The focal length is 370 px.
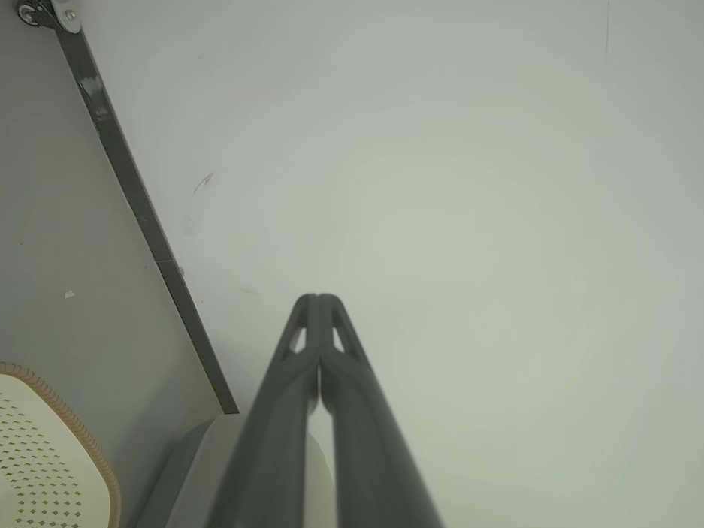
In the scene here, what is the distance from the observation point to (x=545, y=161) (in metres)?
0.624

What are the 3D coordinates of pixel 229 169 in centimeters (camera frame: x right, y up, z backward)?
(-22.9, 17.5, -66.6)

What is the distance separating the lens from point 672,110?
1.865 ft

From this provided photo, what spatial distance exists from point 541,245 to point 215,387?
2.828 ft

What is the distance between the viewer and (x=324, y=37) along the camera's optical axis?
1.822 ft

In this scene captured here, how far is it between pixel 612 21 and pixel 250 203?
25.12 inches

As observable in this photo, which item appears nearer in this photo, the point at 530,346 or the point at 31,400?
the point at 31,400

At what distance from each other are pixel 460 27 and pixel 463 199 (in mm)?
283

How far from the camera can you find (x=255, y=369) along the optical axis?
942 mm

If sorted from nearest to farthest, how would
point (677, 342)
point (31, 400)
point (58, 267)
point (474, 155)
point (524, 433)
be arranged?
point (31, 400), point (58, 267), point (474, 155), point (677, 342), point (524, 433)

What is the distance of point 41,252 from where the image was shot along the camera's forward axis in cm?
49.7

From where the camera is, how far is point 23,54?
0.482 meters

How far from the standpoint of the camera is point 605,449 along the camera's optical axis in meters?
0.982

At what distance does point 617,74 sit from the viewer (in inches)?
21.50

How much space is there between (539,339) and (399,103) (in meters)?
0.567

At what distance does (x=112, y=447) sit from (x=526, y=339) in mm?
828

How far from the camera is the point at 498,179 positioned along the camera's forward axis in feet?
2.178

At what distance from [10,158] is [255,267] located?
1.468 feet

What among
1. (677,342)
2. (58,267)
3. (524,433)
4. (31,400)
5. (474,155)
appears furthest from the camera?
(524,433)

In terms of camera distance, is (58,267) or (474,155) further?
(474,155)

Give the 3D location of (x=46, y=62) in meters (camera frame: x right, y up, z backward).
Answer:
(-0.486, 0.323, -0.522)

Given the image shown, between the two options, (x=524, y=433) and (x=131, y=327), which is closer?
(x=131, y=327)

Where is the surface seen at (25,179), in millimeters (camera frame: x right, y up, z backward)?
(-471, 123, -479)
